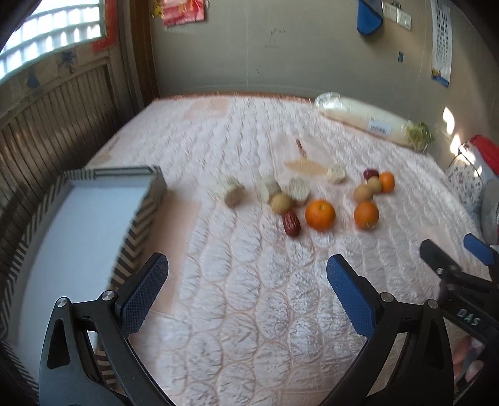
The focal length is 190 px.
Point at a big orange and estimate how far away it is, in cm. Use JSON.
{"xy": [319, 213], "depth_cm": 18.9}
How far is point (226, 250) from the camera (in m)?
0.185
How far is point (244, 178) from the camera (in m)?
0.257
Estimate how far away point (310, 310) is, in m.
0.145
